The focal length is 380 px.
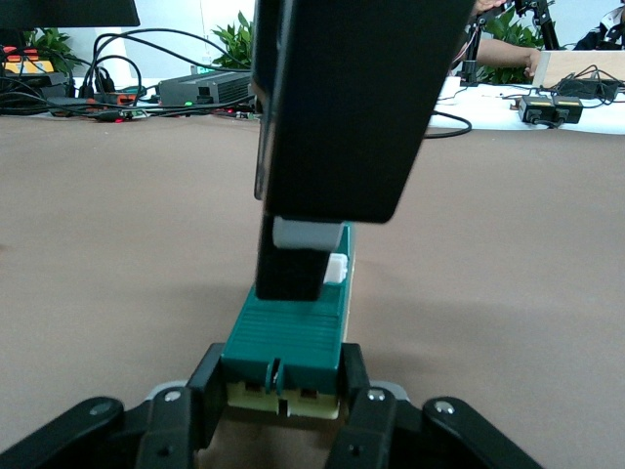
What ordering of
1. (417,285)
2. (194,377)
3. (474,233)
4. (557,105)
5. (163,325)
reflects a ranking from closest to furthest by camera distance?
(194,377)
(163,325)
(417,285)
(474,233)
(557,105)

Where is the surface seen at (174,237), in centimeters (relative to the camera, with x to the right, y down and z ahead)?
(-10.2, -0.1, 27.4)

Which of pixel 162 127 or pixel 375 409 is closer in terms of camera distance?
pixel 375 409

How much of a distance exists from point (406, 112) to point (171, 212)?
0.881 ft

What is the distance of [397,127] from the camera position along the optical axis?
0.287 feet

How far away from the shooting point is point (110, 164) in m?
0.428

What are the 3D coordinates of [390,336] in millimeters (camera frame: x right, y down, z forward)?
(36, 48, 184)

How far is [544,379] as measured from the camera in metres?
0.160

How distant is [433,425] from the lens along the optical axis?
104 mm

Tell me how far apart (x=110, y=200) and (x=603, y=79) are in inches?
42.36

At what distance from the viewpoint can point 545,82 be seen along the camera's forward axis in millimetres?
1017

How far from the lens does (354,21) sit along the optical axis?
0.243 feet

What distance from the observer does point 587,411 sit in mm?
147

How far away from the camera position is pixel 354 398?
0.399ft

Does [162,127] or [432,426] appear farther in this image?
[162,127]

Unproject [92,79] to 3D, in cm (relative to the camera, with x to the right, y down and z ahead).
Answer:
(-44.1, -31.5, 74.2)

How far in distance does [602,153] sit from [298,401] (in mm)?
501

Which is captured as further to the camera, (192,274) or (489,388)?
(192,274)

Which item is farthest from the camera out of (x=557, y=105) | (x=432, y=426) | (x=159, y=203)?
(x=557, y=105)

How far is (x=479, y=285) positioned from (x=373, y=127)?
0.165 m

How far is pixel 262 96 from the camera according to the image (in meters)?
0.109

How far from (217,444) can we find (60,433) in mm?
54

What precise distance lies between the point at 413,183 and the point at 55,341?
310 millimetres
